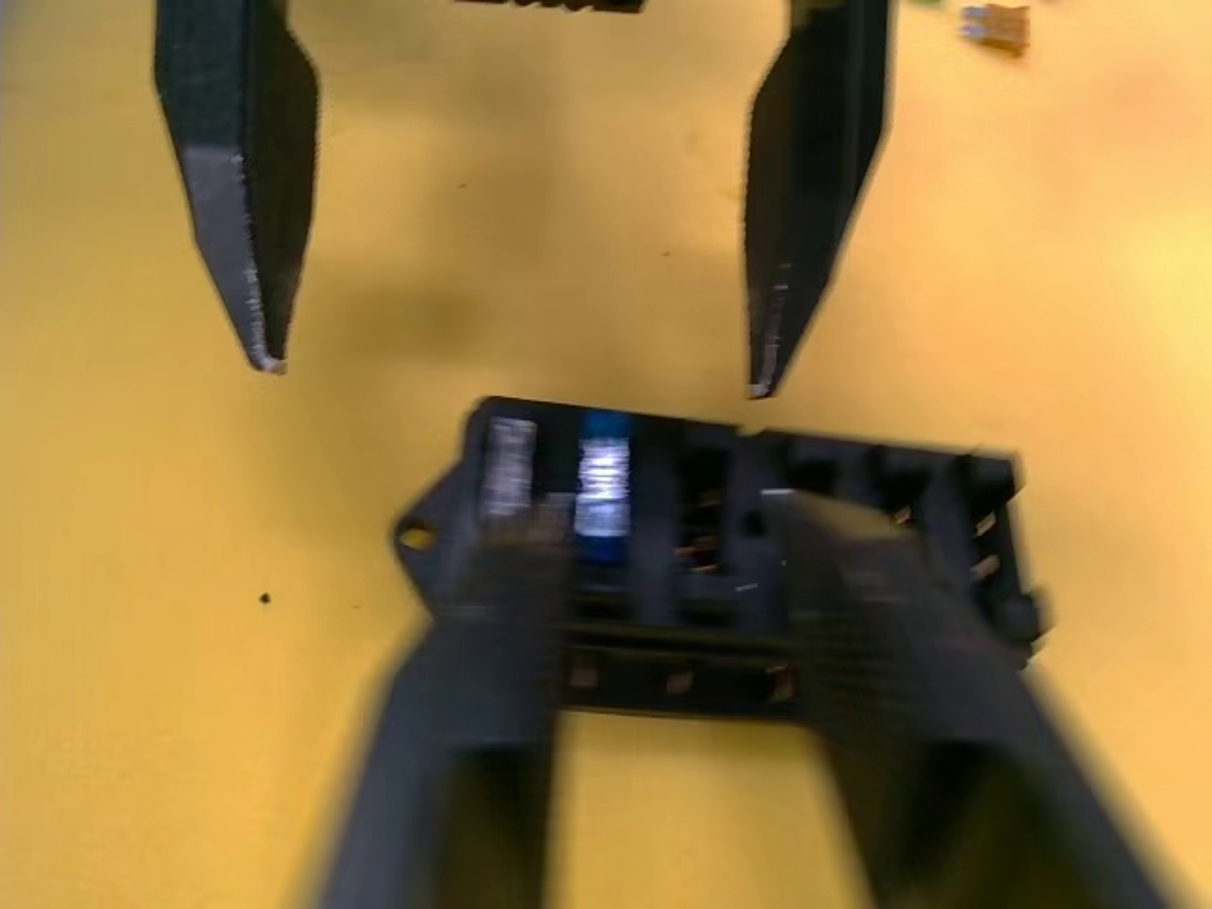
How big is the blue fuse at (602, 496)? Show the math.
Physical span ≈ 2.4 cm
Opposite edges: (602, 411), (602, 563)
Apparent span = 563 - 411 = 152 px
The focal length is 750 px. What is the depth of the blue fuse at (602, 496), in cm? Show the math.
Depth = focal length * physical span / apparent span = 750 * 2.4 / 152 = 11.8 cm
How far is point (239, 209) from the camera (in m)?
0.101
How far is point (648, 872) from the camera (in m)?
0.110
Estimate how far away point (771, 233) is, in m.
0.112
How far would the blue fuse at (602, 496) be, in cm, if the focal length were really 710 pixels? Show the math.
Depth = focal length * physical span / apparent span = 710 * 2.4 / 152 = 11.2 cm
